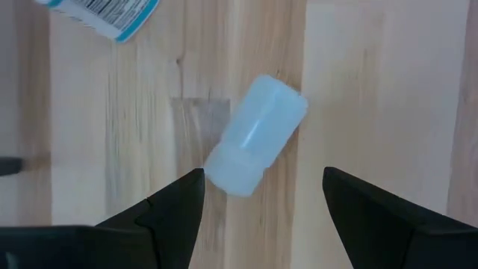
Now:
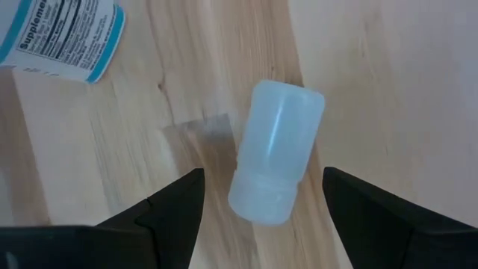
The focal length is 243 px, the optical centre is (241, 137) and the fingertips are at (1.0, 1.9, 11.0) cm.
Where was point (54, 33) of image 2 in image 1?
out of view
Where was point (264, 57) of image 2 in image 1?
[273, 59]
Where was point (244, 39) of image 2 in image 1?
[261, 40]
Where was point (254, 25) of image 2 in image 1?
[272, 31]
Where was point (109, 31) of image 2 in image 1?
[147, 1]
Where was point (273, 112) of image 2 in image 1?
[262, 104]
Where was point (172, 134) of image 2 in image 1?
[178, 106]
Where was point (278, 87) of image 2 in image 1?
[273, 84]
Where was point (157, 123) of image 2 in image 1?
[167, 93]
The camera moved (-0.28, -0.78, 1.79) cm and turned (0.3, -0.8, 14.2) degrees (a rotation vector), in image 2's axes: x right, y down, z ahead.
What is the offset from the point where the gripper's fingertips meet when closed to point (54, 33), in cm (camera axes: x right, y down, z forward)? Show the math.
In image 1: out of view, so can't triangulate
Depth by eye ≈ 10.2 cm
Right of the camera = (x − centre x) × depth ÷ focal length = (54 − 241) × 10.2 ÷ 243 = -7.8 cm
Down from the camera = (y − centre y) × depth ÷ focal length = (33 − 137) × 10.2 ÷ 243 = -4.4 cm
Offset = (right, down, depth) − fingertips = (-7.8, -4.4, 10.2) − (1.0, 1.9, 11.0) = (-8.8, -6.3, -0.8) cm
Would closing now pinch that exact spot? no
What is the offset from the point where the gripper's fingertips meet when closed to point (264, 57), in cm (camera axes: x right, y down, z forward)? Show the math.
In image 1: (273, 59)
Lens distortion: small
Without the rotation = (273, 59) rotated by (-0.3, 0.8, -14.2) degrees = (256, 54)
Disparity in x = 256 − 264 = -8 px, too small to triangulate
Depth by eye ≈ 13.2 cm
Right of the camera = (x − centre x) × depth ÷ focal length = (264 − 241) × 13.2 ÷ 243 = 1.2 cm
Down from the camera = (y − centre y) × depth ÷ focal length = (57 − 137) × 13.2 ÷ 243 = -4.3 cm
Offset = (right, down, depth) − fingertips = (1.2, -4.3, 13.2) − (1.0, 1.9, 11.0) = (0.2, -6.2, 2.2) cm
Would closing now pinch that exact spot? no
